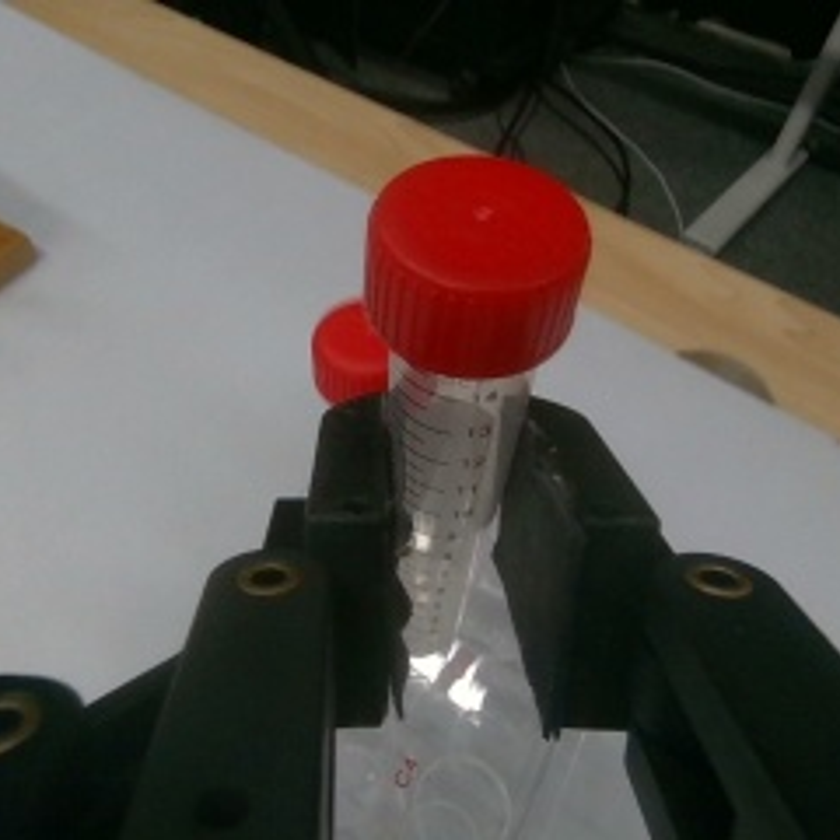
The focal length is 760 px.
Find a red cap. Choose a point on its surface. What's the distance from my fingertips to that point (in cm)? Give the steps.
Where the fingertips would meet: pixel (433, 463), depth ~ 11.2 cm
Red cap: pixel (481, 236), depth ~ 5.8 cm
Forward = object depth - fingertip depth = 5.8 - 11.2 = -5.4 cm
Right of the fingertips ~ -0.1 cm
Down from the fingertips ~ -2.1 cm
Straight-line distance = sqrt(forward**2 + right**2 + down**2) = sqrt((-5.4)**2 + (-0.1)**2 + (-2.1)**2) = 5.8 cm
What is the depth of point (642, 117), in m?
1.622
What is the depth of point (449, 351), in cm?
6.2
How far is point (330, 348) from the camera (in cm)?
13.5
